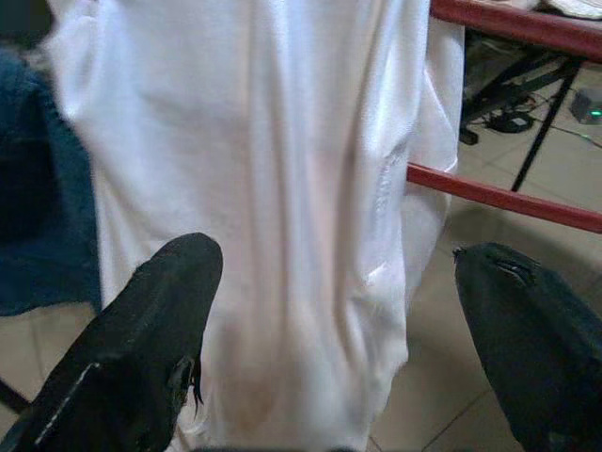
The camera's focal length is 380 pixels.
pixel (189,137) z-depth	17.3 cm.
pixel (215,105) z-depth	16.1 cm.
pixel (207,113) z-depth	16.4 cm.
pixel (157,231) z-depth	19.4 cm.
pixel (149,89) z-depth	16.6 cm.
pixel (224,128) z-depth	16.5 cm.
